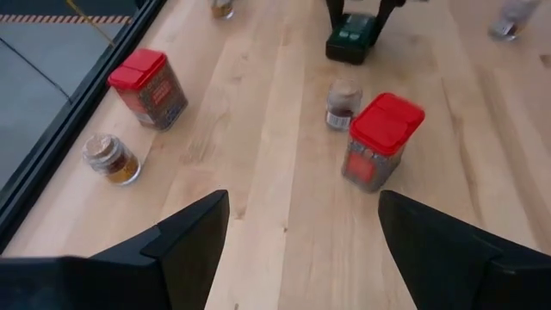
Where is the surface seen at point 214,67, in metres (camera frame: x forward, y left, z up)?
(0.436, 0.099, 0.141)

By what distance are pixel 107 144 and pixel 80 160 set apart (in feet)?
0.332

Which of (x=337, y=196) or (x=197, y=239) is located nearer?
(x=197, y=239)

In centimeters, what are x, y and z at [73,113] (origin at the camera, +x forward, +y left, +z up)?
(38.1, 28.2, 6.1)

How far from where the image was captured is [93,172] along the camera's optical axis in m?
0.344

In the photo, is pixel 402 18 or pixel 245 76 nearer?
pixel 245 76

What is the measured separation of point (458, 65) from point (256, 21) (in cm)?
33.4

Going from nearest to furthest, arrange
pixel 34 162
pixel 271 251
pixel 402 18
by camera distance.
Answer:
pixel 271 251 < pixel 34 162 < pixel 402 18

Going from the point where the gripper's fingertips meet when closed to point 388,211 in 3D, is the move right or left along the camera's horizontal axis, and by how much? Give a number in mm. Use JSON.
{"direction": "right", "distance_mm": 29}

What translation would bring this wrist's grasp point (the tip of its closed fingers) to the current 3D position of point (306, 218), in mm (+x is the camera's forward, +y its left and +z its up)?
(180, -20, -44)

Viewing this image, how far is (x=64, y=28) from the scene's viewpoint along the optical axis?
85.22 inches

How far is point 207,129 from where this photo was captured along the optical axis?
1.207ft

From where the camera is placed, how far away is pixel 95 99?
410mm

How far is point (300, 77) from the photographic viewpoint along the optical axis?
407mm

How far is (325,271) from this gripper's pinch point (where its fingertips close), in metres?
0.177

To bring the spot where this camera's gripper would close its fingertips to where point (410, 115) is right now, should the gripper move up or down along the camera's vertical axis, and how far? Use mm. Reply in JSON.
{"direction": "up", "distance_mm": 57}

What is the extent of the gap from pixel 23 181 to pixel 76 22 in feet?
8.317

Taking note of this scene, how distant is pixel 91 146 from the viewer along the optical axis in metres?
0.289

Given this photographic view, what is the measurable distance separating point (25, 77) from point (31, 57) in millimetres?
233

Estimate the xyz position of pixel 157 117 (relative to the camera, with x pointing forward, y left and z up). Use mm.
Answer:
(351, 152, 51)

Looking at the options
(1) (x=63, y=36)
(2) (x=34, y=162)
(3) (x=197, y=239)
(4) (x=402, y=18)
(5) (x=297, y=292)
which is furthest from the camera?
(1) (x=63, y=36)

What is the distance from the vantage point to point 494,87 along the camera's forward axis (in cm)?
36.8

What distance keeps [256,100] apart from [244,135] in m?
0.062

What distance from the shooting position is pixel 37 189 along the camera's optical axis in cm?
33.0

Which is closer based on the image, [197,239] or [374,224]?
[197,239]

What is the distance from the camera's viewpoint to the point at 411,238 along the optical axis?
0.085 meters

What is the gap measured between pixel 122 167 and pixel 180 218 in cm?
27.6
